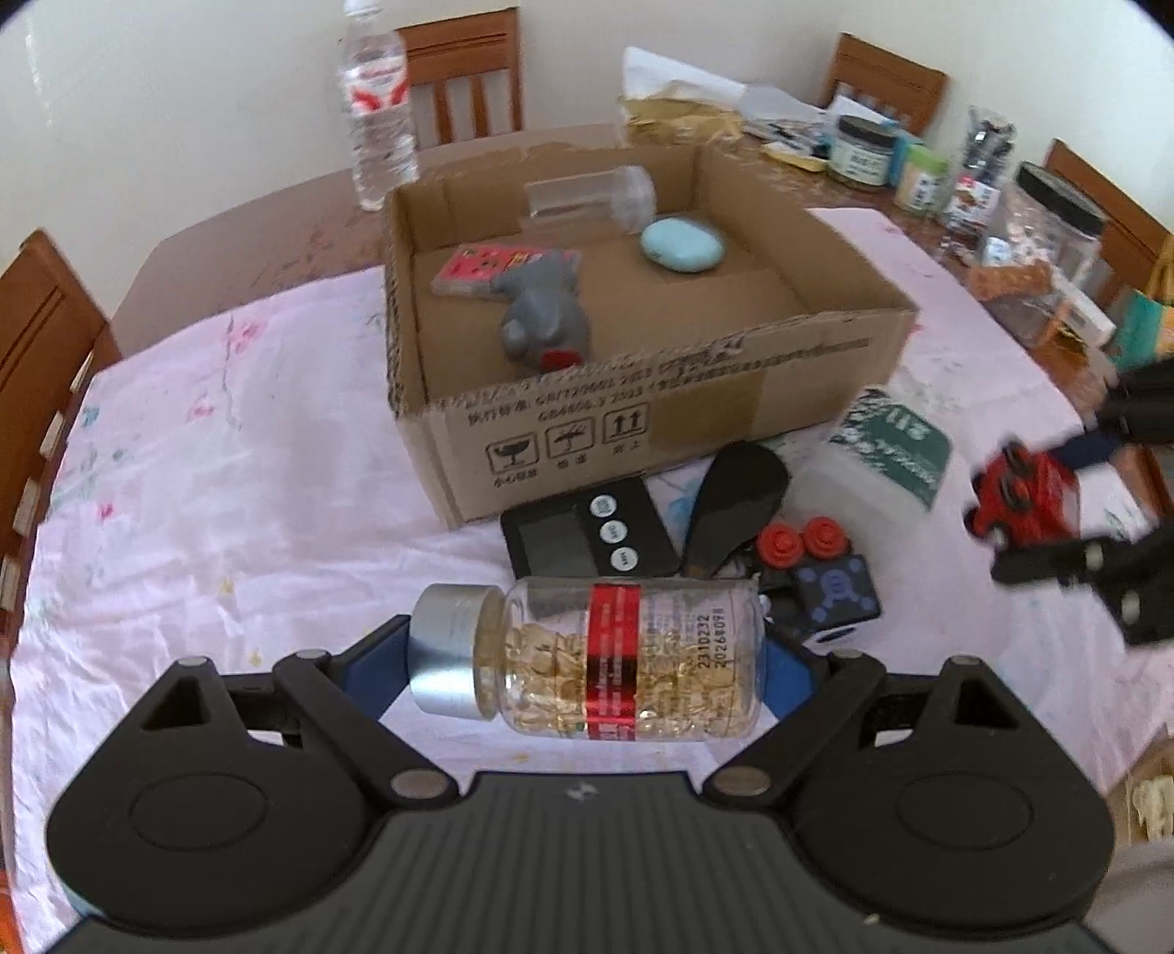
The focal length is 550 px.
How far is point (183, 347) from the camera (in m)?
0.33
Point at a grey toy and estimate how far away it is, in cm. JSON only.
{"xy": [544, 326], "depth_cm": 23.0}
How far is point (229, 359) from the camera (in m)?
0.32
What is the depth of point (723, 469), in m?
0.25
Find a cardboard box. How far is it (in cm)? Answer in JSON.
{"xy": [760, 346], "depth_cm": 21.0}
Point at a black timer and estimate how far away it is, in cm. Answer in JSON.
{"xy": [609, 528], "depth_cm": 23.7}
